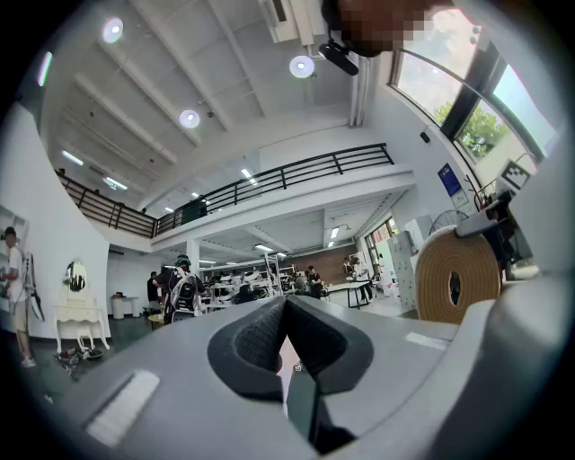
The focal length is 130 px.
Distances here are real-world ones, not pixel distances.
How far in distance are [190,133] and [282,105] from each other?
133.10 inches

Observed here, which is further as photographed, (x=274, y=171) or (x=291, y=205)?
(x=274, y=171)

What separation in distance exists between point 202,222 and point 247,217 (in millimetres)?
1242

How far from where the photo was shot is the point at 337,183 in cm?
241.0

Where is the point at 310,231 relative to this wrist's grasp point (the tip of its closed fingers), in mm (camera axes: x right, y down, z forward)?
(839, 43, 4687)

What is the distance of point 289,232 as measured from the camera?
4601mm

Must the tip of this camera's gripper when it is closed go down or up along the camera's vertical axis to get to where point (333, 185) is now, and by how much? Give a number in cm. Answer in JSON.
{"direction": "up", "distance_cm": 87.1}

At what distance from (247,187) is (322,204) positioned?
1974 mm

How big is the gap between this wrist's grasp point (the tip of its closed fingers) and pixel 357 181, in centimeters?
281.2

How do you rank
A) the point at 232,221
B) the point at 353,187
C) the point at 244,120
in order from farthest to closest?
the point at 244,120, the point at 232,221, the point at 353,187

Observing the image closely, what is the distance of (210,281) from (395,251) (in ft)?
15.012

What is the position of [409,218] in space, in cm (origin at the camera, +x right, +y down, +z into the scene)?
(293.9, -23.8, 260.5)

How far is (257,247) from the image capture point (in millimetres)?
4499

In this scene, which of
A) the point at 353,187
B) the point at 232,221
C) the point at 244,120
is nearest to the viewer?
the point at 353,187

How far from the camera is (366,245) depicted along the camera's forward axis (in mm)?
5684

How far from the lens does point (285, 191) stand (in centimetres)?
262.0

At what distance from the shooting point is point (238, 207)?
9.187 ft

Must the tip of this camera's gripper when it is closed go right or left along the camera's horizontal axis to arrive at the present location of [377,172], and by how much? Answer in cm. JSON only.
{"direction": "right", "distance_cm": 177.4}

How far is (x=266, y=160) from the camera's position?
3.522 meters

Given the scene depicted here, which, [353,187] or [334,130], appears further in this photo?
[334,130]

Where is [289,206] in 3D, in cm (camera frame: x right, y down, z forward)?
(5.9, -43.9, 261.6)

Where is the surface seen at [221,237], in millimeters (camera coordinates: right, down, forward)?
(-2079, 287, 4085)

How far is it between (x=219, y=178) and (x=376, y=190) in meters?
6.443

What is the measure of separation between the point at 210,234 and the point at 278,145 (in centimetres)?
308.5

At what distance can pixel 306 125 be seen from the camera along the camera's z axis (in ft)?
10.968

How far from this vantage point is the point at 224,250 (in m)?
4.924

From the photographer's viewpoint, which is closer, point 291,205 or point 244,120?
point 291,205
